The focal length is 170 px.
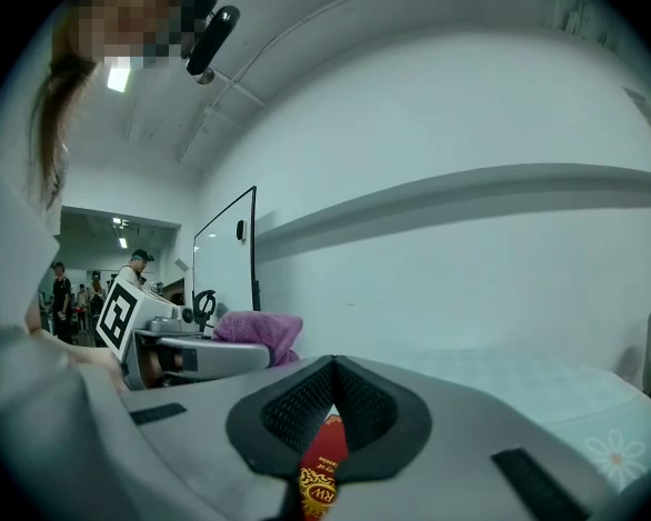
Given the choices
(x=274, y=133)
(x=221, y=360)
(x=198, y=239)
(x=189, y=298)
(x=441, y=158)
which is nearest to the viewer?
(x=221, y=360)

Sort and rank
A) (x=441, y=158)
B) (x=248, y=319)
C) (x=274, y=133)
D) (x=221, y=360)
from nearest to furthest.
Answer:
(x=221, y=360) < (x=248, y=319) < (x=441, y=158) < (x=274, y=133)

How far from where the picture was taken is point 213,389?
52 millimetres

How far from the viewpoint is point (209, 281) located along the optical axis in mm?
1218

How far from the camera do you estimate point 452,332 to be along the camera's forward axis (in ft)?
1.917

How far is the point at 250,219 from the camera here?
92.2cm

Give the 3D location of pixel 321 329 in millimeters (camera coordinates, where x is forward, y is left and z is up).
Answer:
(962, 27, -415)

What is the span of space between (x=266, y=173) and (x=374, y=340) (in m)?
1.340

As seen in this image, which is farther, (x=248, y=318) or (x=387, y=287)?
(x=387, y=287)

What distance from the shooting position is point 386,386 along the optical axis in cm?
6.1

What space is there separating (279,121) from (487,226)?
1.659 meters

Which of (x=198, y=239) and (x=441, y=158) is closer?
(x=441, y=158)

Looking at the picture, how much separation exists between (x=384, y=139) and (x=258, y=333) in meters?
0.926

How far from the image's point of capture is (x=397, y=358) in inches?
24.40

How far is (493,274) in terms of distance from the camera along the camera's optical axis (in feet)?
1.683

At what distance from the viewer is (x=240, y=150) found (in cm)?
153.0

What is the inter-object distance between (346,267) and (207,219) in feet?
6.181

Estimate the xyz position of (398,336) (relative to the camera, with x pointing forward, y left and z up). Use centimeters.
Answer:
(71.9, -34.9, -36.5)

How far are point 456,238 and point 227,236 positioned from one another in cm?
133.9

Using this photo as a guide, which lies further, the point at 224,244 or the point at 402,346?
the point at 224,244

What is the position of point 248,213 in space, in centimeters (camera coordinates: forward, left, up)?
(94.5, 46.0, 27.8)

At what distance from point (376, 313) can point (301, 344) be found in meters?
0.564

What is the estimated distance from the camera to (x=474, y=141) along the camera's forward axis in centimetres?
46.3
